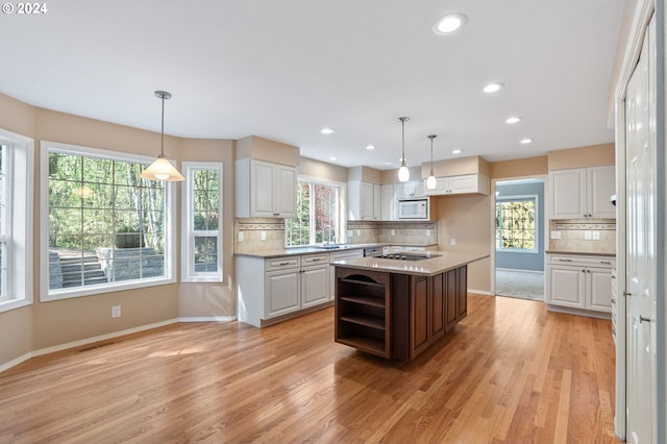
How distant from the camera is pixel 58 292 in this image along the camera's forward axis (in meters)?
3.29

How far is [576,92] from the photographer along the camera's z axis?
2797mm

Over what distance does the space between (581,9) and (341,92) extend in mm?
1675

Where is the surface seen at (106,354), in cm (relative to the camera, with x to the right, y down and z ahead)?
(-224, 132, 316)

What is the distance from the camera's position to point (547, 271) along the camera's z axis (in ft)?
15.4

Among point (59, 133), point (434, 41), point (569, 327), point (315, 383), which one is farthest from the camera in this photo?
point (569, 327)

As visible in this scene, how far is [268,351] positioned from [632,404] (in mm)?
2750

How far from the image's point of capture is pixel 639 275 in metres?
1.44

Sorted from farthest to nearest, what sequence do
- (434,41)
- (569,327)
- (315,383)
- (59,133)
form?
1. (569,327)
2. (59,133)
3. (315,383)
4. (434,41)

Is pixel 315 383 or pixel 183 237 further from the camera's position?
pixel 183 237

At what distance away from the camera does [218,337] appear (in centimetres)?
365

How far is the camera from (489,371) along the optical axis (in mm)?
2795

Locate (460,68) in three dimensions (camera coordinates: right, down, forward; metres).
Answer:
(0.94, -1.14, 2.37)

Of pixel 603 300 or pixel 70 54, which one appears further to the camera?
pixel 603 300

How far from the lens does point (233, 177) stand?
4.34 metres

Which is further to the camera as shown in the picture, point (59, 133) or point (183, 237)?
point (183, 237)

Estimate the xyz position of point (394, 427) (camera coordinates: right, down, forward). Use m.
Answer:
(0.39, 1.31, 2.04)

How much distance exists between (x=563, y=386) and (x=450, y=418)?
3.66 feet

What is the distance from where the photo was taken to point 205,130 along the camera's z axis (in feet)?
13.0

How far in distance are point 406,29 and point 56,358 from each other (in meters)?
4.15

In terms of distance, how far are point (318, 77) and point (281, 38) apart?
576 mm

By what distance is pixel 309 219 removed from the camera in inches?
224

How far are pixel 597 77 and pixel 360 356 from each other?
3127mm
